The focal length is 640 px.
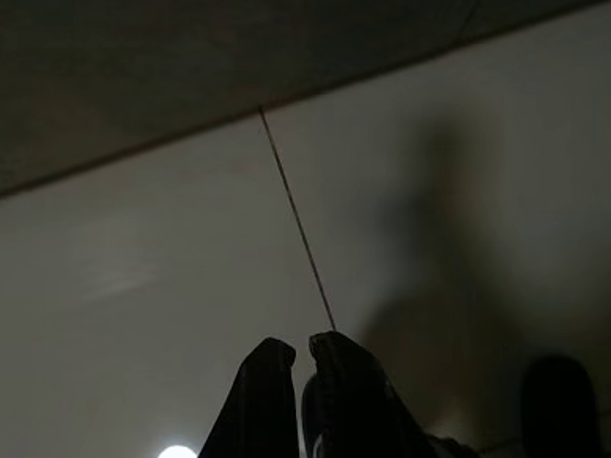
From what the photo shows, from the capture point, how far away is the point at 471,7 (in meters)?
0.583

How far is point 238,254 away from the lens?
26.14 inches

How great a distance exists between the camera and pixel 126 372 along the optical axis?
2.129ft

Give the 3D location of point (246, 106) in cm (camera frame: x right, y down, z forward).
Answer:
(-5.7, -11.5, 61.0)

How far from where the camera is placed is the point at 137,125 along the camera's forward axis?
1.863 feet

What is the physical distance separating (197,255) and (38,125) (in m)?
0.222

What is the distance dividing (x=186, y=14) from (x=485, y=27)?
0.330 m

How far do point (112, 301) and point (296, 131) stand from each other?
264 mm

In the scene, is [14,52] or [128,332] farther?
[128,332]

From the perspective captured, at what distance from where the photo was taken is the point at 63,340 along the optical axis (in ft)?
2.136

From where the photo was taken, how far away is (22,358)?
647mm

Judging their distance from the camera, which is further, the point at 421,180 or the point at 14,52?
the point at 421,180

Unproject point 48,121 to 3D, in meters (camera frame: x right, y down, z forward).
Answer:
(-0.207, -0.087, 0.503)

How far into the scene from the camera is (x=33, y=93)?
0.450 metres

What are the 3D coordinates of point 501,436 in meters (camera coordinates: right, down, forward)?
(0.196, 0.210, 0.653)

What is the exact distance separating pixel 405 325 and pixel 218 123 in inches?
11.32

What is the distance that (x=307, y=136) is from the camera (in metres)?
0.678

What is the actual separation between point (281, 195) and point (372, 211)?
0.096 meters

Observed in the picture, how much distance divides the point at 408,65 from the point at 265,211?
218 mm

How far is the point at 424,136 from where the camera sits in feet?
2.249
